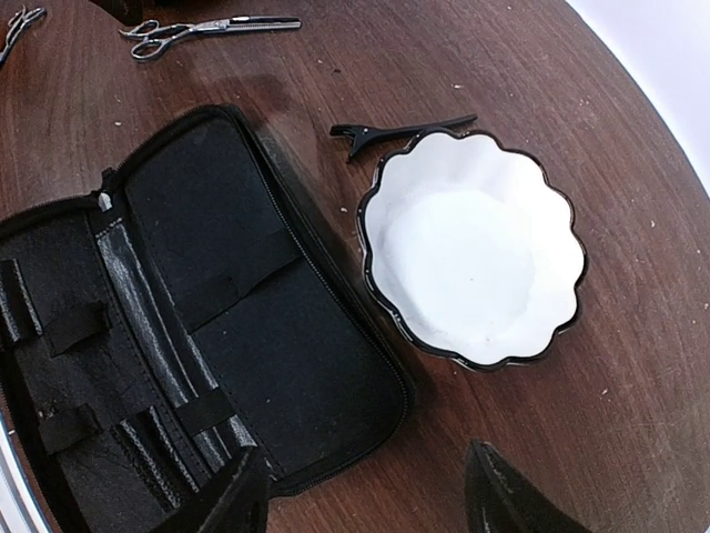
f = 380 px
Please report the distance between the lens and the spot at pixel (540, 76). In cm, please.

Around 30.8 centimetres

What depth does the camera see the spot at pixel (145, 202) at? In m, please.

Around 0.203 metres

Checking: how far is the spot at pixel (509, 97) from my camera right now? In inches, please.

Around 11.4 inches

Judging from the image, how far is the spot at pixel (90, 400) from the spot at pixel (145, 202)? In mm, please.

Around 120 millimetres

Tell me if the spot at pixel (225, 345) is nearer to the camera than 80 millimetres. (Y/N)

N

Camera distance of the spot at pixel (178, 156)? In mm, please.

Around 208 millimetres

